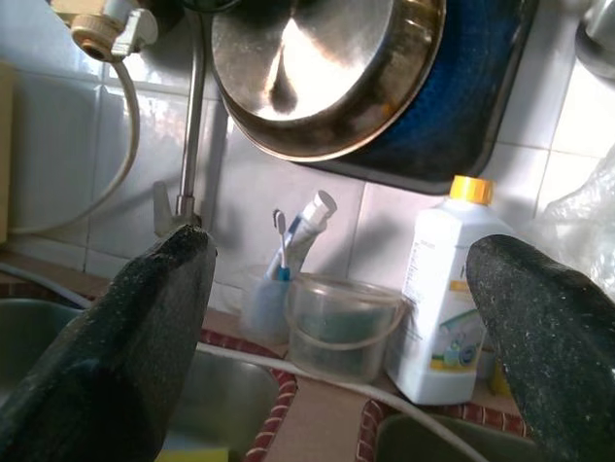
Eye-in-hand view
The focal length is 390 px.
Between pixel x=32, y=153 and pixel x=294, y=320, the object deeper in the scene is pixel x=32, y=153.
The 3D distance between the yellow cap seen at x=471, y=190 and the shiny steel pan seen at x=319, y=72 comes to 18.6 cm.
Measured point to point, pixel x=110, y=113 and the toothbrush cup seen at x=270, y=299 are 34.1 cm apart.
Measured from the camera, the yellow cap seen at x=471, y=190 is 37.2 cm away.
As for the toothbrush cup seen at x=270, y=299 and the shiny steel pan seen at x=319, y=72, the farther away is the toothbrush cup.
The distance from the camera to pixel x=250, y=274 is 45.2 cm.
The camera is separated from pixel x=426, y=36 by 36.0 cm.
In camera coordinates, pixel x=110, y=113 has a depth of 53.2 cm.
